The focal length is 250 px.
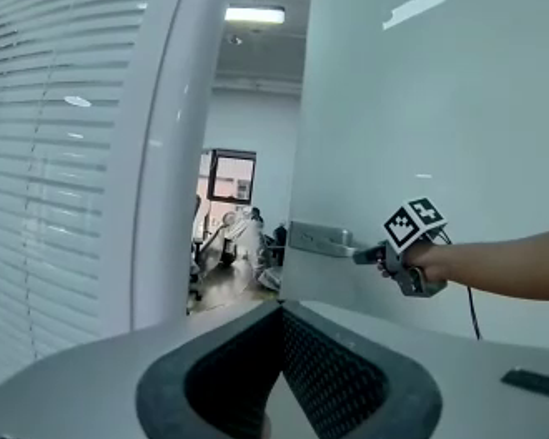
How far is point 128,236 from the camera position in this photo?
20.7cm

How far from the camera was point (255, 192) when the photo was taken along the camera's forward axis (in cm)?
410.1

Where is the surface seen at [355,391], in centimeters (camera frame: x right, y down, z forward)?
(2.5, 5.5, 7.1)

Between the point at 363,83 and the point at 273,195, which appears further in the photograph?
the point at 273,195

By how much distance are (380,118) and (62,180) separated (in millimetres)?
642

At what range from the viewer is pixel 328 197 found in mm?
663

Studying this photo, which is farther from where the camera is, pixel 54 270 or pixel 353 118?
pixel 353 118

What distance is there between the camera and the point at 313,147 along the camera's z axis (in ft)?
2.208

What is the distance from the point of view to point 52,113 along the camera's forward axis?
0.203 metres

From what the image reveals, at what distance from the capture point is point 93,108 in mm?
201

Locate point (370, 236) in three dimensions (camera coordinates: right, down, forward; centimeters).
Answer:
(24.1, 4.8, 61.9)

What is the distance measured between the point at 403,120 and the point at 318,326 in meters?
0.610

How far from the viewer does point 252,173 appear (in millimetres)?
4064

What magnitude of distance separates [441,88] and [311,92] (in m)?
0.353

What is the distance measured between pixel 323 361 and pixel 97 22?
35.2 centimetres

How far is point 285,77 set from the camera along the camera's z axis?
364.2 centimetres

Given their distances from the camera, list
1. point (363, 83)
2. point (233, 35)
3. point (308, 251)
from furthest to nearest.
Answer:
point (233, 35), point (308, 251), point (363, 83)

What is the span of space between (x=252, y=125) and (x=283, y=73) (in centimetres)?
100.4

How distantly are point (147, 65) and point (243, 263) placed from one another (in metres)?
3.215

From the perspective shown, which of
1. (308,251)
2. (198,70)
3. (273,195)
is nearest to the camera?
(198,70)

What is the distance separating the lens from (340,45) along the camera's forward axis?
0.597 metres

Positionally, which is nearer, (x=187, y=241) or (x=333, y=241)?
(x=187, y=241)

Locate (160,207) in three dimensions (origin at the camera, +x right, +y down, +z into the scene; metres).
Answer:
(-0.096, -0.009, 0.200)
